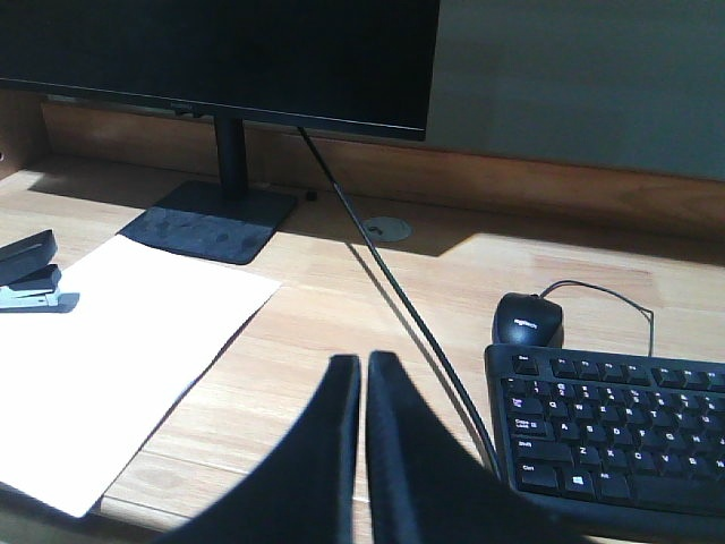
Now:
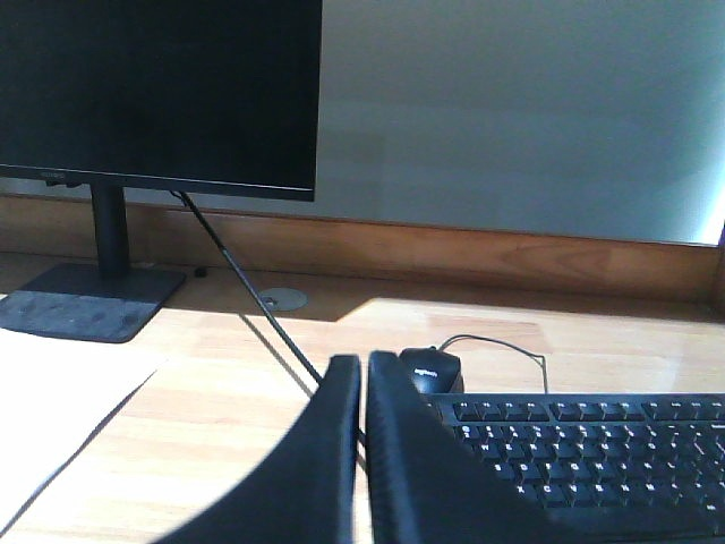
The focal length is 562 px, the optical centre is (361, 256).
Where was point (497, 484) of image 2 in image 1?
on the gripper
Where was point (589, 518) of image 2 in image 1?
[677, 489]
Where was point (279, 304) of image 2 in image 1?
[384, 234]
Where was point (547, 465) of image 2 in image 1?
[641, 431]
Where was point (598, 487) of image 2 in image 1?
[692, 460]
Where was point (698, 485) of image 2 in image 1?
out of view
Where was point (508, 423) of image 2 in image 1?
[605, 384]
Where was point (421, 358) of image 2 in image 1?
[522, 307]
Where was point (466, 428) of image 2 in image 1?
[561, 386]
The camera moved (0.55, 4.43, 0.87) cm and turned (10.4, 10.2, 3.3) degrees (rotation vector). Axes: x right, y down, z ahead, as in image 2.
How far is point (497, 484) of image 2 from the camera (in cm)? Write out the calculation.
In image 1: it moves with the camera, so can't triangulate
Depth by eye ≈ 7.4 cm
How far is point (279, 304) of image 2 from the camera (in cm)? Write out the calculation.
In image 1: (384, 234)
Lens distortion: small
Without the rotation = (384, 234) rotated by (-10.4, -10.2, -3.3) degrees = (285, 339)
Parallax in y = 339 − 304 = 35 px
Pixels from centre = 339 − 256 = 83 px
Depth = (focal length × move down − pixels from centre × move ahead) / parallax = (562 × 4.43 − 83 × 0.87) / 35 = (2489.66 − 72.21) / 35 = 2417.45 / 35 = 69.1 cm
